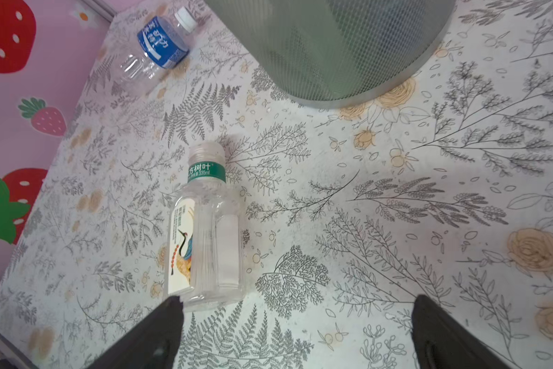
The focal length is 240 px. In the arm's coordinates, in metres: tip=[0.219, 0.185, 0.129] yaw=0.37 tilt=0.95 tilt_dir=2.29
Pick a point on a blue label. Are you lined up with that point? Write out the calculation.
Blue label: at (164, 52)
Going straight down, the gripper lands at: (357, 295)
Offset right in the image ~ -0.271 m
Offset up in the image ~ 0.338 m
Image right, in the arm's axes = (cos(yaw), sin(yaw)) = (cos(0.37), sin(0.37)) = (0.932, 0.362)
Image up, in the arm's axes = (-sin(yaw), cos(yaw)) = (-0.362, 0.932)
Move = offset right * image right + offset up * image up = -0.271 * (0.932, 0.362) + 0.338 * (-0.362, 0.932) = (-0.375, 0.217) m
Target = tip + move = (0.219, 0.185) + (-0.375, 0.217) = (-0.156, 0.402) m
Length of the move = sqrt((-0.375)**2 + 0.217**2) = 0.433 m
Lined up (within 0.02 m)? 0.433 >= 0.02, so no
